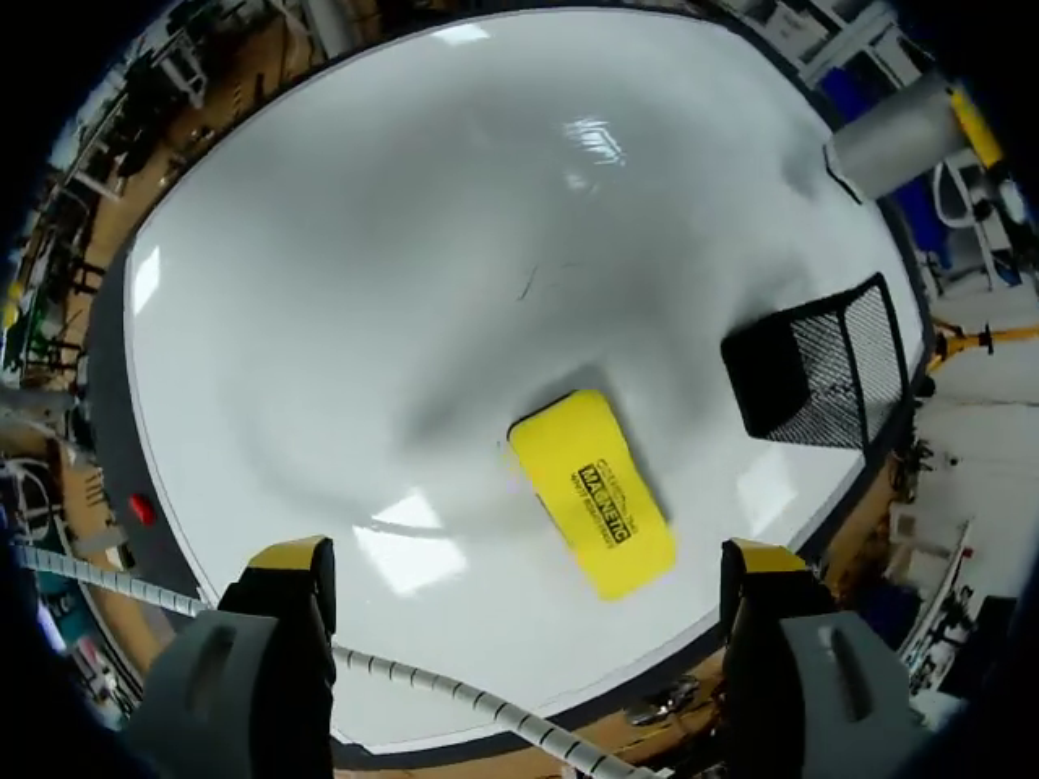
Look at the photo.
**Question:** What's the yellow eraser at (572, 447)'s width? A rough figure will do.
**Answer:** 2 inches

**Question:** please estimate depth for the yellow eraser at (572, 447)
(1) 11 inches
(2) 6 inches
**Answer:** 2

